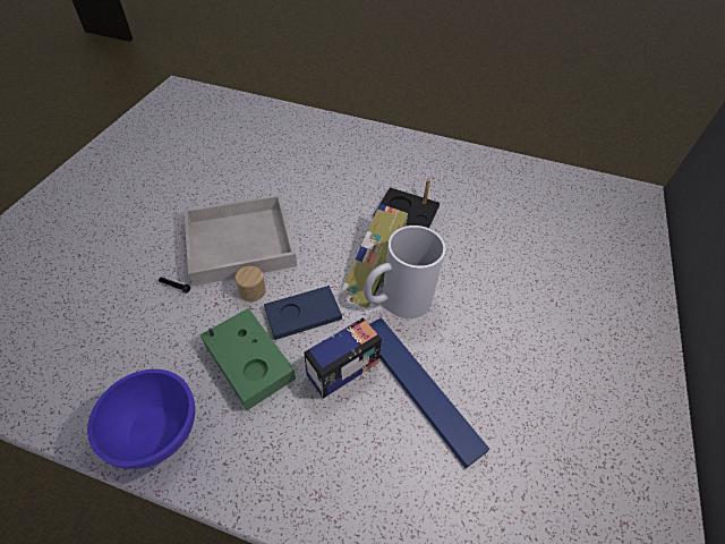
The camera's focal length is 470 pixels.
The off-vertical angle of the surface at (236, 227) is 90°.
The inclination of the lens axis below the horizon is 51°.
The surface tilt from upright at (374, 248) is 63°.
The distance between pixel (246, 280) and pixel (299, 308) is 8 cm.
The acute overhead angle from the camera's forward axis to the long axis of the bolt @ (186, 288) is 72°.
